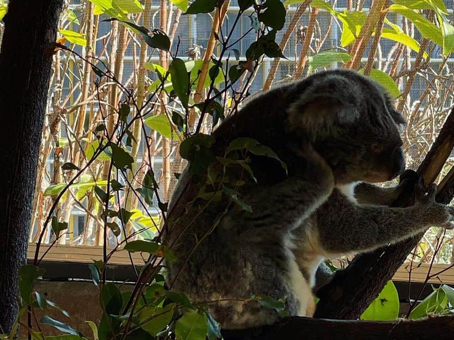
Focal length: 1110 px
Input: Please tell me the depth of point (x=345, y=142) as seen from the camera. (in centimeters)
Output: 215.6 cm
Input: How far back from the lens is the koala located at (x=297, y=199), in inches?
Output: 80.0 in
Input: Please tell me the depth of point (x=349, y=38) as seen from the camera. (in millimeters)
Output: 2483 mm
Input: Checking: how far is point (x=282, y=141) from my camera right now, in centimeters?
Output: 208.4 cm
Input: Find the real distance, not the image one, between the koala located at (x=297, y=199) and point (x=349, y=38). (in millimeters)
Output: 591 mm
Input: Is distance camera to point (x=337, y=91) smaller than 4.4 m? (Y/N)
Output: Y
